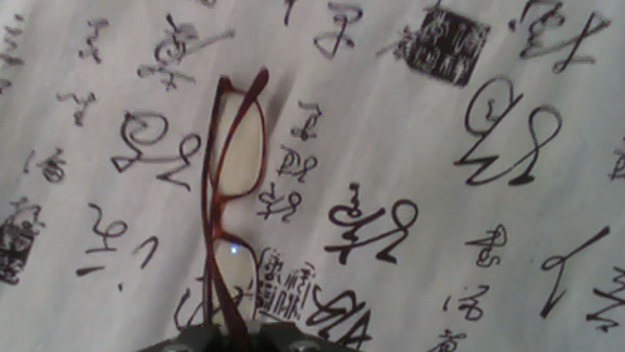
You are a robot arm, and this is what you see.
Seen from the camera, the spot at pixel (x=431, y=296) lies at a depth of thirty-two centimetres.
Along the camera's viewing axis, the spot at pixel (x=196, y=48) is thirty-one centimetres out.
A straight line from the spot at pixel (x=224, y=154) to the spot at pixel (x=69, y=96) would be eight centimetres long.
The spot at pixel (x=172, y=224) and the spot at pixel (x=431, y=296) sit about thirteen centimetres from each other.
In the real scene, the spot at pixel (x=196, y=48) and the spot at pixel (x=288, y=48) are separated by four centimetres, point to point.
The camera's distance to the spot at pixel (x=172, y=224) comes out to thirty-one centimetres.
